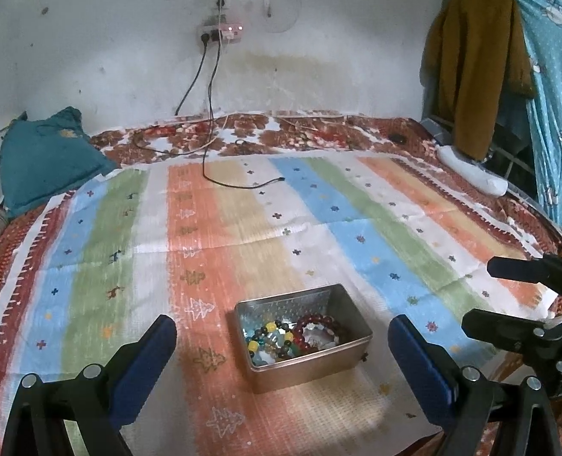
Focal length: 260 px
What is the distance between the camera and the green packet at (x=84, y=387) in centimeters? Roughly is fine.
I can't answer that: there isn't a green packet in the photo.
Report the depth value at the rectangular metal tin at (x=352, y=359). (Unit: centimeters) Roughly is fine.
28 cm
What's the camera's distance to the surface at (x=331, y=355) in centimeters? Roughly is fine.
25 cm
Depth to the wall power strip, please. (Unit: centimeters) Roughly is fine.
81 cm
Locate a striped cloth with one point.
(x=260, y=237)
